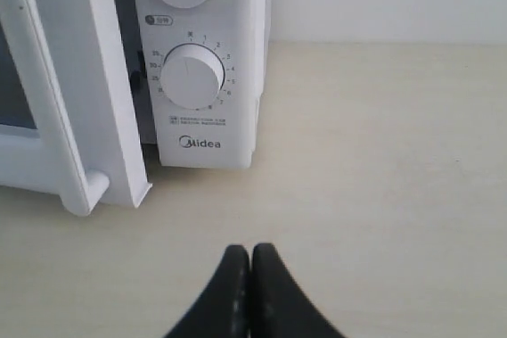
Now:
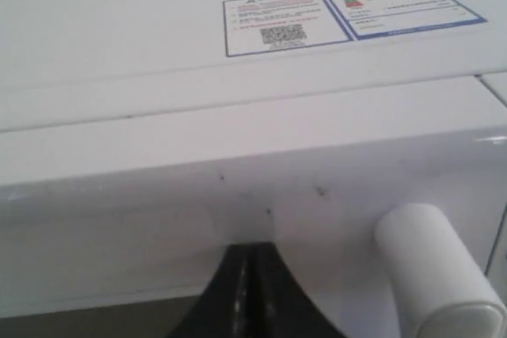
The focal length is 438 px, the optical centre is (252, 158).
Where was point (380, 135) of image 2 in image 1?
out of view
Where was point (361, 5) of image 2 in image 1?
out of view
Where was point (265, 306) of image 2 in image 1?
on the gripper
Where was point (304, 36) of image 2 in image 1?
out of view
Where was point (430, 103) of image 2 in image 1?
out of view
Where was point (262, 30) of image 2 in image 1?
out of view
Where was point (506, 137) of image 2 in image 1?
out of view
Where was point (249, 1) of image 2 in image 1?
out of view
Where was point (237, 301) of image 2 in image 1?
on the gripper
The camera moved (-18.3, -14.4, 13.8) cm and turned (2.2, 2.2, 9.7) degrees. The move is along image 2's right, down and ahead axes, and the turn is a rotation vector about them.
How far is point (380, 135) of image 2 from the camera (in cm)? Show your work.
Match in image 1: out of view, so can't triangulate
Depth ≈ 11.1 cm
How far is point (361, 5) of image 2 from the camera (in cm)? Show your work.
Match in image 1: out of view, so can't triangulate
Depth ≈ 18.5 cm
